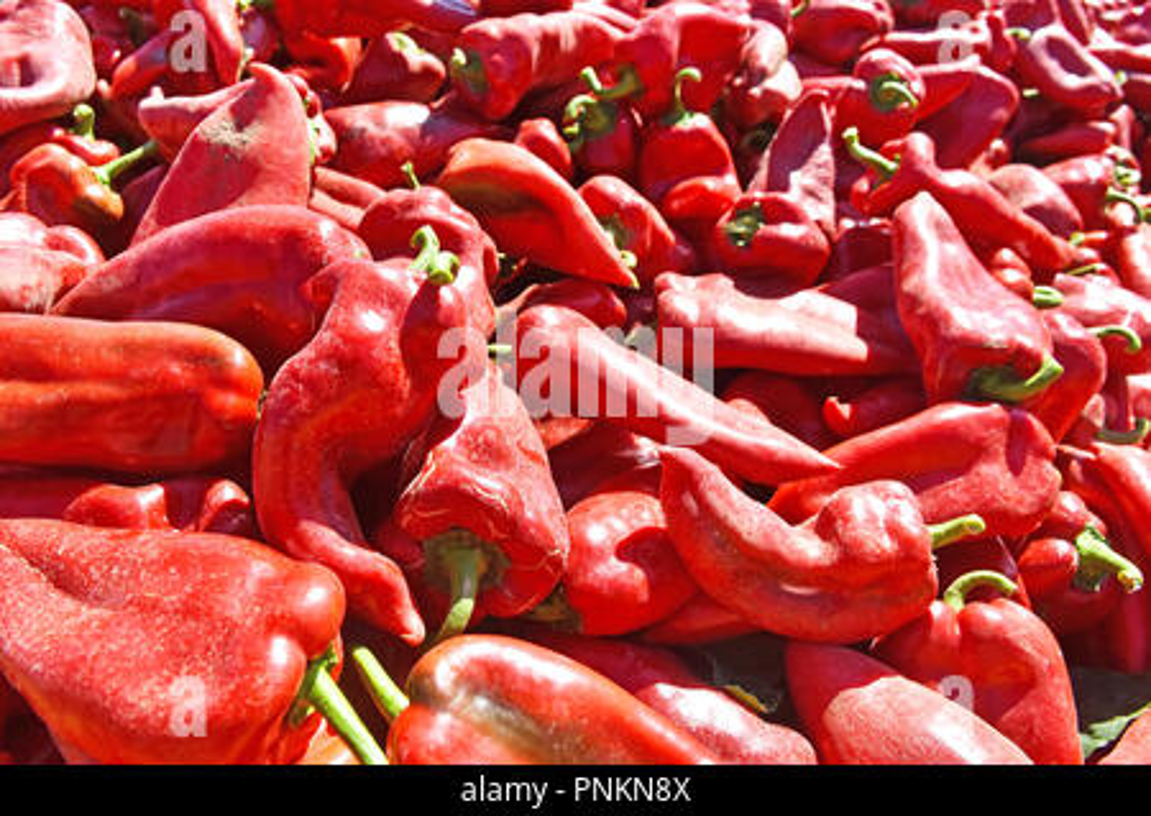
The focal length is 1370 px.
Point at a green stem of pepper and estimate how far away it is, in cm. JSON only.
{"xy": [336, 709], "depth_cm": 42.8}
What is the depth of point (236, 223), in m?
0.507
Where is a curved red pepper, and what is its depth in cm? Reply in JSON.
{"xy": [993, 666], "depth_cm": 49.1}
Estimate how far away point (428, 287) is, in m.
0.474
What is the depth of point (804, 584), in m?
0.474
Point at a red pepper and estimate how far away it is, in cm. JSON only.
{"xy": [341, 423], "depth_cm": 46.2}
